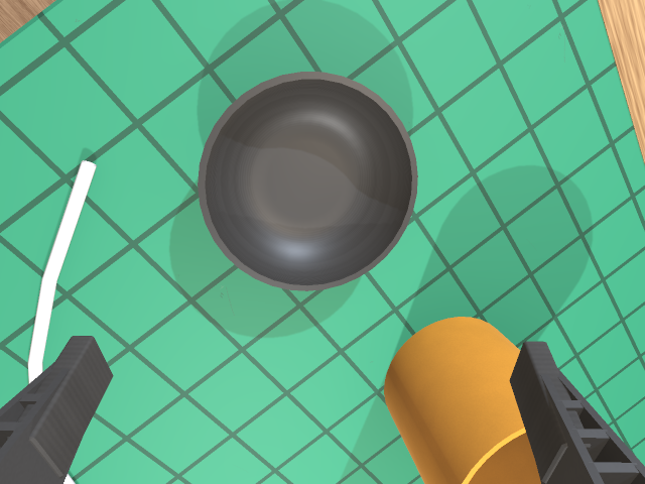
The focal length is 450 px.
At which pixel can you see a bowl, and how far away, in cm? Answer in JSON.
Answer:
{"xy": [307, 180], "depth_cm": 22.8}

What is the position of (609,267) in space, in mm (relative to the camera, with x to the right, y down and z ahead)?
(191, 17, 288)

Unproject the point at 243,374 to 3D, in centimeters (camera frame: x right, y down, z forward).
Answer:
(-4.5, 7.6, 26.1)

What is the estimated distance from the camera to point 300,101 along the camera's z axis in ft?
0.685

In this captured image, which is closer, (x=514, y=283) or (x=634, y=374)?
(x=514, y=283)

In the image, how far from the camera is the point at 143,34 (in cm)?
19.9

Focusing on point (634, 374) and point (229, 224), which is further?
point (634, 374)

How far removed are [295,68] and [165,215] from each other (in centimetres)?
9.5

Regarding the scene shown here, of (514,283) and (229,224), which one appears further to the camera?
(514,283)

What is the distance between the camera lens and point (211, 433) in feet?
0.884

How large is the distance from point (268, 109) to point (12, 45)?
0.343 ft

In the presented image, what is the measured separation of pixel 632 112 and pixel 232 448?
0.311 m

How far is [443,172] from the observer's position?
9.64 inches

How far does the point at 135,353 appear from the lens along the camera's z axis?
0.803 ft

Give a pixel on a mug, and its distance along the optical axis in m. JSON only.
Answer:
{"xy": [460, 404], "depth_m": 0.215}

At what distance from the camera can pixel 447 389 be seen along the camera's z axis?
0.744 feet

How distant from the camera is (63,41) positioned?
19.5 cm

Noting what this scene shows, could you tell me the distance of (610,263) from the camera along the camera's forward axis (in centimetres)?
28.8

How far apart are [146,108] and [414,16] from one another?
0.438ft
